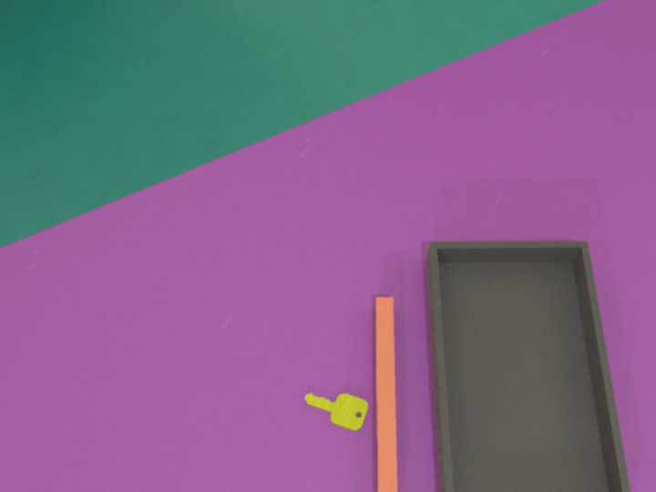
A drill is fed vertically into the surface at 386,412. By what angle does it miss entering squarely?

approximately 0°

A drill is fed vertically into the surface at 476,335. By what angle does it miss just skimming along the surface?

approximately 90°

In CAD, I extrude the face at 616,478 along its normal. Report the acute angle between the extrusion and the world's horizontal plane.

approximately 2°

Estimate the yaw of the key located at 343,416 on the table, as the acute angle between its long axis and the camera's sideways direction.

approximately 20°

